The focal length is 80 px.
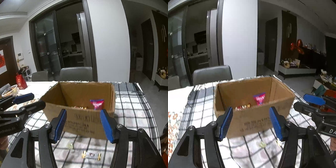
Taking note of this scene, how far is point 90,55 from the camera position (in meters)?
1.402

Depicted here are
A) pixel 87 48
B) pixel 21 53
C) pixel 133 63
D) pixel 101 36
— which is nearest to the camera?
pixel 101 36

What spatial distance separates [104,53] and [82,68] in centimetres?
69.4

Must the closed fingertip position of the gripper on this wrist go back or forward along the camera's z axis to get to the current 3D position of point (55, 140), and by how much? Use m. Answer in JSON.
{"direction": "back", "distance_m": 0.068}

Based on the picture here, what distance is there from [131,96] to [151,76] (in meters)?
2.491

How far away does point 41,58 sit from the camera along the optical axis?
1.795 m

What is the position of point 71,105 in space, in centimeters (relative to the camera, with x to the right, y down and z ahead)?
(-6.0, 10.4, 38.3)

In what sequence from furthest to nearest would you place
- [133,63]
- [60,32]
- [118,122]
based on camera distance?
[60,32], [133,63], [118,122]

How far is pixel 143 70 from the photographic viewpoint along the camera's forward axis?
260.4 centimetres

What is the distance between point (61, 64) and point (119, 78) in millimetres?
1212

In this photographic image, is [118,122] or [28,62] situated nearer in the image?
[118,122]

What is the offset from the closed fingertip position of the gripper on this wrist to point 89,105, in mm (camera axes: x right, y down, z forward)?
(27, 52, 221)

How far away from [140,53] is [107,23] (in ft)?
8.374

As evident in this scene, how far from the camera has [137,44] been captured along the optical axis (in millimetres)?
2470

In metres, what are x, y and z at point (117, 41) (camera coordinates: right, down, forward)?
(0.523, -0.686, 1.054)

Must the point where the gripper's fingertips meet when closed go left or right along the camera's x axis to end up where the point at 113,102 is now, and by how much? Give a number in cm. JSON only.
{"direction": "right", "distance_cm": 7.2}

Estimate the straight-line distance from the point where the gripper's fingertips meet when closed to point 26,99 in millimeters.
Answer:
142

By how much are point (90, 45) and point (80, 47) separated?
2514 millimetres

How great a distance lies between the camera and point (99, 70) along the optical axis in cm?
138.5

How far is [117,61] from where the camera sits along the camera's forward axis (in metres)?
1.208

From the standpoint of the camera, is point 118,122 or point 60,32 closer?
point 118,122

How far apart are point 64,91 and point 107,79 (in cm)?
118.4

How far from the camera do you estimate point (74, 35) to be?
10.331ft

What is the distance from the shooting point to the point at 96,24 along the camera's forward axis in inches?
39.85

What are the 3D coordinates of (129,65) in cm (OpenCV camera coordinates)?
(76.2, -32.7, 116.3)

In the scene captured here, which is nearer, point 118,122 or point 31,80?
point 118,122

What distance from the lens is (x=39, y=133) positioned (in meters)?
0.057
